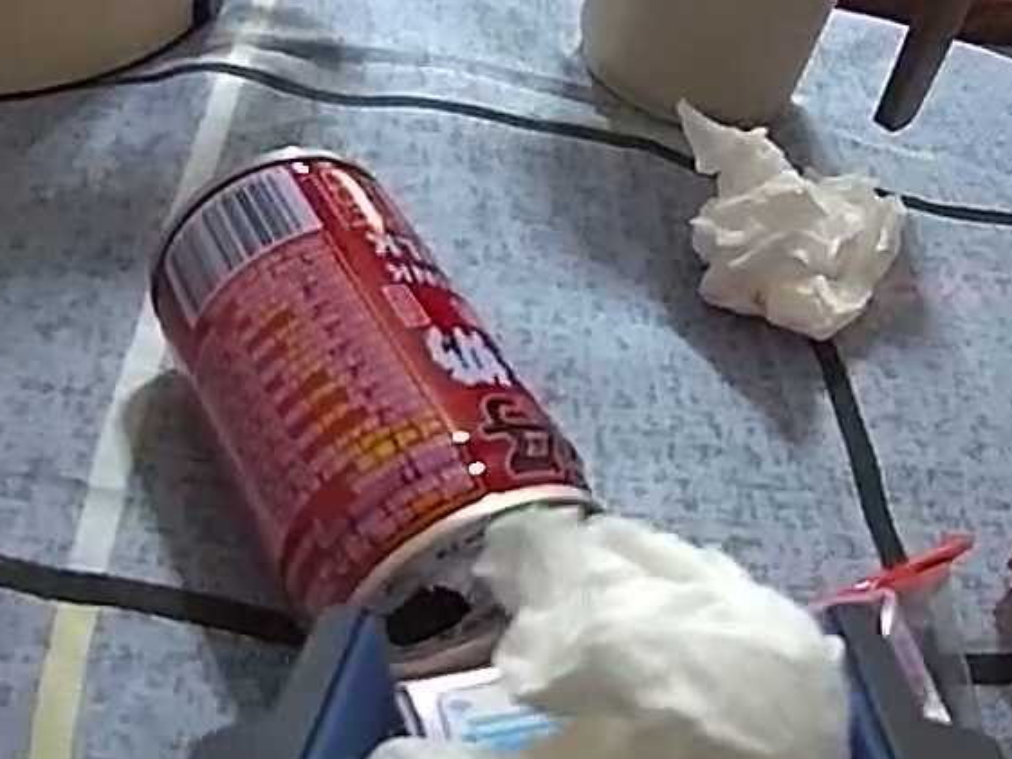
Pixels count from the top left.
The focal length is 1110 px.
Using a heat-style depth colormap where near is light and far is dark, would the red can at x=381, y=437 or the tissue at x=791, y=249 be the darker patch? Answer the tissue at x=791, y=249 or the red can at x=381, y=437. the tissue
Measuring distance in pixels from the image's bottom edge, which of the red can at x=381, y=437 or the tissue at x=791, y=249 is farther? the tissue
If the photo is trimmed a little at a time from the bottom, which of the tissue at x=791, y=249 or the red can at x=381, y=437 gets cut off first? the red can
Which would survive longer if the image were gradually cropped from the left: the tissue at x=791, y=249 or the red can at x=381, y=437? the tissue
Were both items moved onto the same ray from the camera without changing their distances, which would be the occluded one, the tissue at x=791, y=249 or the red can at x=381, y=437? the tissue
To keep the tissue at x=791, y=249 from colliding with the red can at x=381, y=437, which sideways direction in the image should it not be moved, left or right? left
